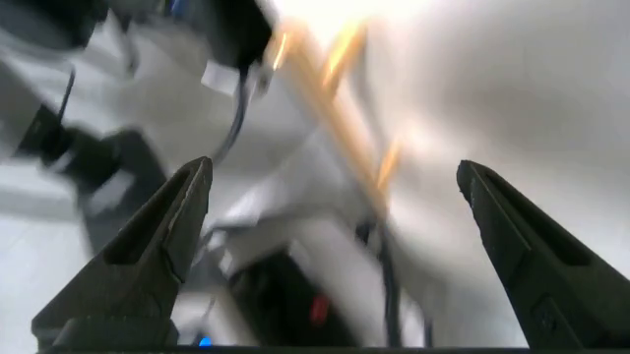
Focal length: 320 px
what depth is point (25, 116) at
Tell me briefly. 376 millimetres.
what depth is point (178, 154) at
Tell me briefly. 765 millimetres.
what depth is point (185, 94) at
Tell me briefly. 682 millimetres.
